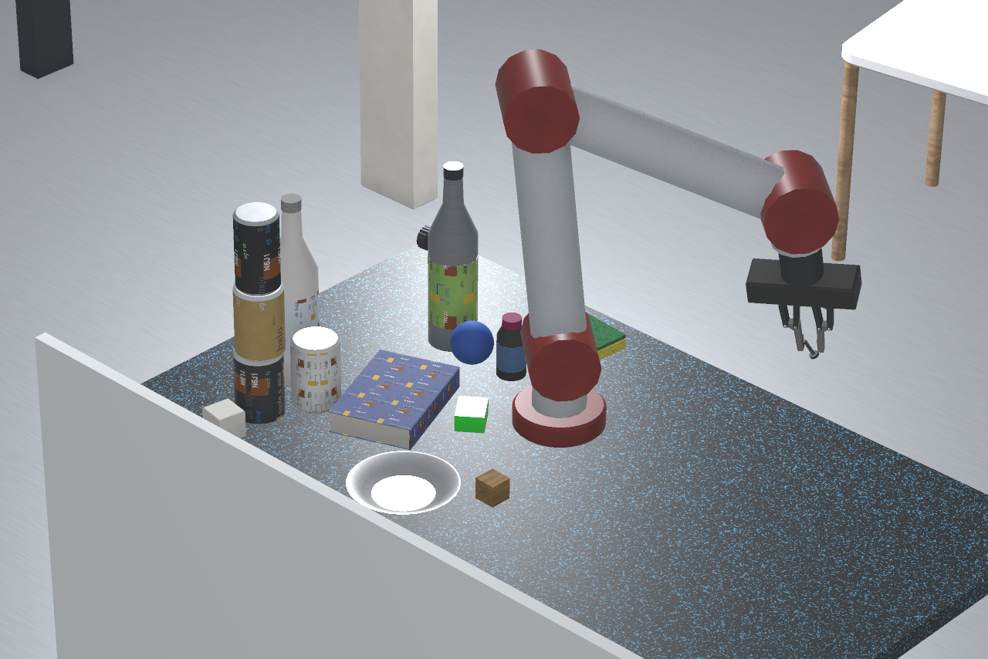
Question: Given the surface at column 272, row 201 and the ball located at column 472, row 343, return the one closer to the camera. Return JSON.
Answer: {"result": "ball located at column 472, row 343"}

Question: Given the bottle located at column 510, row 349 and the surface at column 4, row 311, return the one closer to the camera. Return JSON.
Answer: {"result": "bottle located at column 510, row 349"}

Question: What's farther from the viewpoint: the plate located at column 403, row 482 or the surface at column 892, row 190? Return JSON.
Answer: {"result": "surface at column 892, row 190"}

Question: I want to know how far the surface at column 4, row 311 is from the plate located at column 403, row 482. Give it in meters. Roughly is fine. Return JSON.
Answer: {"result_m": 1.8}

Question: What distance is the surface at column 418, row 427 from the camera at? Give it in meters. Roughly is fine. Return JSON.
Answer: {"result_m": 4.9}

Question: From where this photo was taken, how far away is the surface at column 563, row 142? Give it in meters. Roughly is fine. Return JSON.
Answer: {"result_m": 4.7}

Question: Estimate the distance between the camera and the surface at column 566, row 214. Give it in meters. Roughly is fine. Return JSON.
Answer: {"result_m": 4.7}

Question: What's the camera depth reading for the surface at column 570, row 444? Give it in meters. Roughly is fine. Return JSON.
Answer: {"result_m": 4.9}

